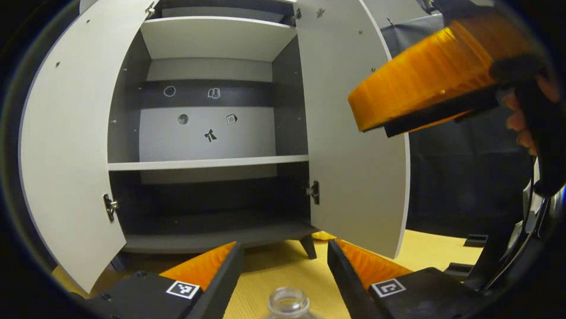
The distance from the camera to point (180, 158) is twenty-three inches.
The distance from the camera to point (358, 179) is twelve inches.
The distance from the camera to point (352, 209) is thirteen inches.
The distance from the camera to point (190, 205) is twenty-three inches.
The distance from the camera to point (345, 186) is thirteen inches.
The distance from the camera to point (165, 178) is twenty-one inches.
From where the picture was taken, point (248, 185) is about twenty-five inches away.
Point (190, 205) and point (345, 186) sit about twenty inches from each other.
